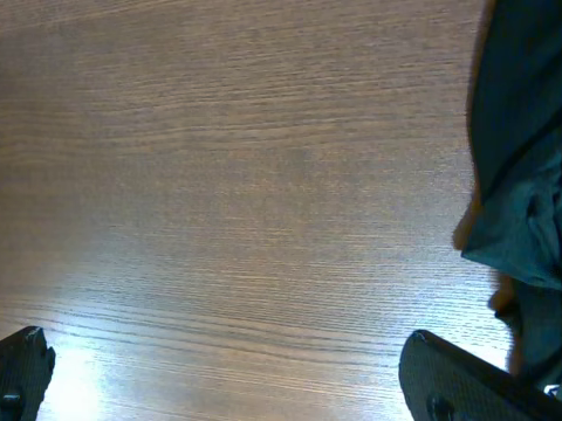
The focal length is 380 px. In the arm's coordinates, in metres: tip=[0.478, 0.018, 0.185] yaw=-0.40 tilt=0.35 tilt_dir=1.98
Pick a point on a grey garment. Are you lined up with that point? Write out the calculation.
Grey garment: pixel (536, 235)
Spot straight below the gripper: (293, 208)
Gap right in the image ≈ 0.144 m
Gap up in the image ≈ -0.003 m
Image right, in the arm's axes = (cos(yaw), sin(yaw)) = (cos(-0.40), sin(-0.40)) = (0.921, -0.389)
Image up, in the arm's axes = (-sin(yaw), cos(yaw)) = (0.389, 0.921)
Move = gap right × image right + gap up × image up = 0.144 × (0.921, -0.389) + (-0.003) × (0.389, 0.921) = (0.131, -0.059) m
Goal = tip + move = (0.478, 0.018) + (0.131, -0.059) = (0.609, -0.041) m
Distance to move = √(0.131² + (-0.059)²) = 0.144 m
Lined up (within 0.02 m)? 0.144 ≥ 0.02, so no
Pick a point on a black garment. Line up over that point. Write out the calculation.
Black garment: pixel (536, 118)
Spot straight below the gripper: (293, 208)
Gap right in the image ≈ 0.140 m
Gap up in the image ≈ 0.064 m
Image right, in the arm's axes = (cos(yaw), sin(yaw)) = (cos(-0.40), sin(-0.40)) = (0.921, -0.389)
Image up, in the arm's axes = (-sin(yaw), cos(yaw)) = (0.389, 0.921)
Move = gap right × image right + gap up × image up = 0.140 × (0.921, -0.389) + 0.064 × (0.389, 0.921) = (0.154, 0.004) m
Goal = tip + move = (0.478, 0.018) + (0.154, 0.004) = (0.632, 0.022) m
Distance to move = √(0.154² + 0.004²) = 0.154 m
Lined up before moving (within 0.02 m)? 0.154 ≥ 0.02, so no
